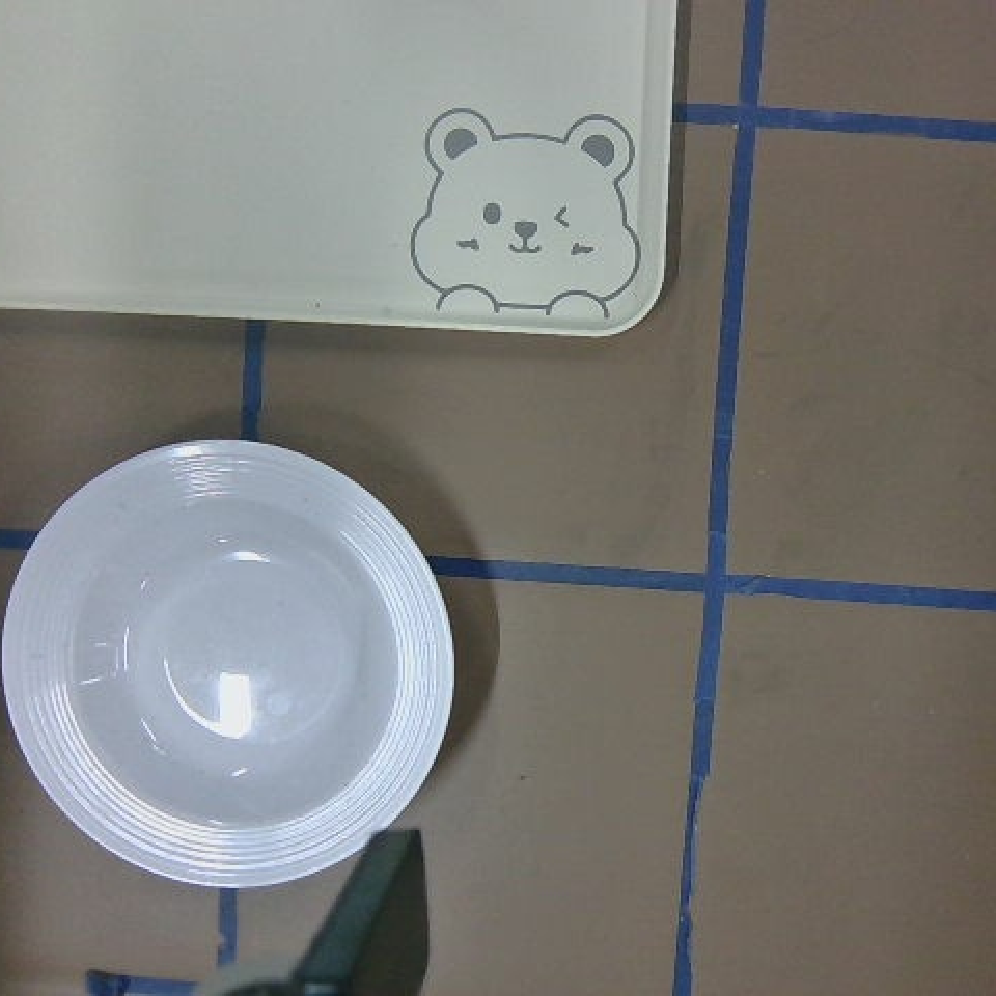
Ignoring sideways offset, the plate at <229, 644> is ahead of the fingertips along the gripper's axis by 33.5cm.
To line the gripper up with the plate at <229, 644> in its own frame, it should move 22.6cm left and 5.5cm down.
